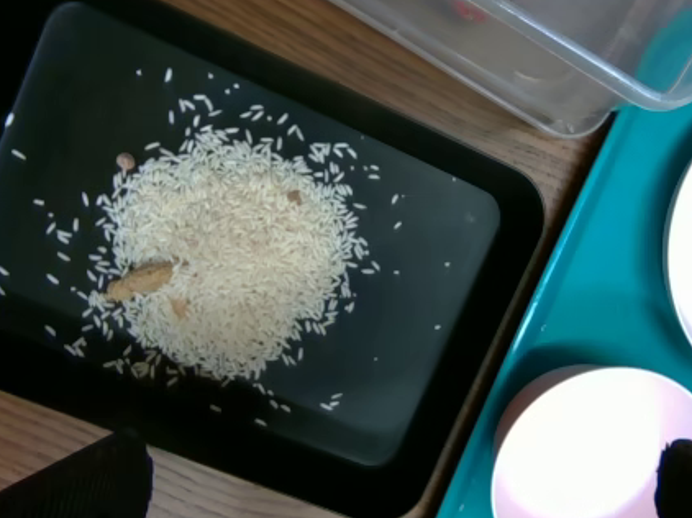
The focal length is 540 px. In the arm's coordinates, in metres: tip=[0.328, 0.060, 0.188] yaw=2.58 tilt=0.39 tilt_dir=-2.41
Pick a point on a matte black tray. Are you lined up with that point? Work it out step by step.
Matte black tray: pixel (89, 109)
Going straight down, the gripper lands at: (364, 304)
Offset right in the picture ≈ -0.138 m
Offset up in the picture ≈ 0.099 m
Picture right, in the arm's axes = (cos(yaw), sin(yaw)) = (cos(2.58), sin(2.58)) = (-0.846, 0.533)
Picture up, in the arm's axes = (-sin(yaw), cos(yaw)) = (-0.533, -0.846)
Move = offset right × picture right + offset up × picture up = -0.138 × (-0.846, 0.533) + 0.099 × (-0.533, -0.846) = (0.064, -0.157) m
New position = tip + move = (0.328, 0.060) + (0.064, -0.157) = (0.392, -0.097) m
Distance to move = √(0.064² + (-0.157)²) = 0.170 m
Lined up (within 0.02 m)? 0.170 ≥ 0.02, so no
